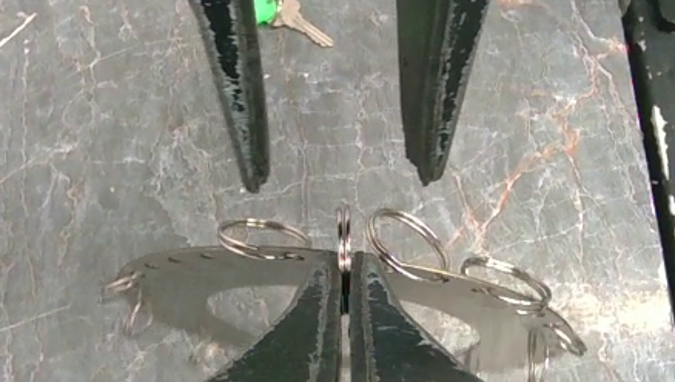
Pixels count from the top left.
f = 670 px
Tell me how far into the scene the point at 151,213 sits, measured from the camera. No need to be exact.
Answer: ~0.37m
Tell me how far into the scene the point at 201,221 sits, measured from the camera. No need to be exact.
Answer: ~0.37m
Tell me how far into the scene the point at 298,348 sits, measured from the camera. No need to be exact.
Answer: ~0.09m
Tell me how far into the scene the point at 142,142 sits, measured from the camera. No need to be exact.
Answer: ~0.38m
